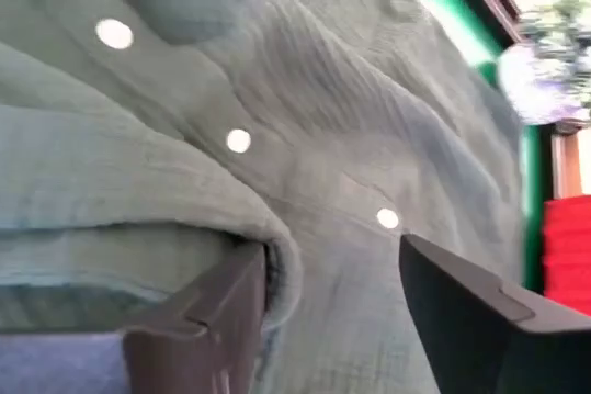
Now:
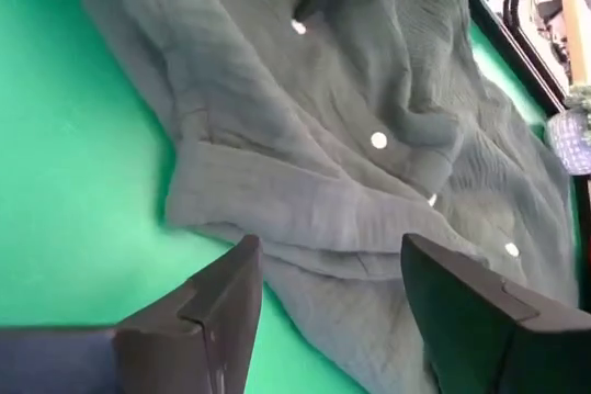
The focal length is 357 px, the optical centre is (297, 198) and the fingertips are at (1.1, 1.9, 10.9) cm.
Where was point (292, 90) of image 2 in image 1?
out of view
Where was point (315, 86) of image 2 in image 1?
out of view
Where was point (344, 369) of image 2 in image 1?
out of view
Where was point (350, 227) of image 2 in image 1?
out of view
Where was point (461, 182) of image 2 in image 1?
[316, 120]
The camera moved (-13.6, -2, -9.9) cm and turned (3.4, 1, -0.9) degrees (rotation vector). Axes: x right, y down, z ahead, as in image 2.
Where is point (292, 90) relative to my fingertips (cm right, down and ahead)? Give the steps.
Match in image 1: out of view, so can't triangulate
Depth ~ 21.6 cm
Right of the camera = (x - centre x) * depth / focal length = (292 - 297) * 21.6 / 357 = -0.3 cm
Down from the camera = (y - centre y) * depth / focal length = (90 - 198) * 21.6 / 357 = -6.5 cm
From the fingertips = (right, down, depth) - fingertips = (-0.3, -6.5, 21.6) - (1.1, 1.9, 10.9) = (-1.4, -8.4, 10.7) cm
Between the fingers? no
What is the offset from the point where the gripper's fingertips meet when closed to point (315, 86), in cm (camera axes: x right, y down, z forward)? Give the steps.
Match in image 1: out of view, so can't triangulate
Depth ~ 22.7 cm
Right of the camera = (x - centre x) * depth / focal length = (315 - 297) * 22.7 / 357 = 1.1 cm
Down from the camera = (y - centre y) * depth / focal length = (86 - 198) * 22.7 / 357 = -7.1 cm
From the fingertips = (right, down, depth) - fingertips = (1.1, -7.1, 22.7) - (1.1, 1.9, 10.9) = (0.0, -9.0, 11.8) cm
Between the fingers? no
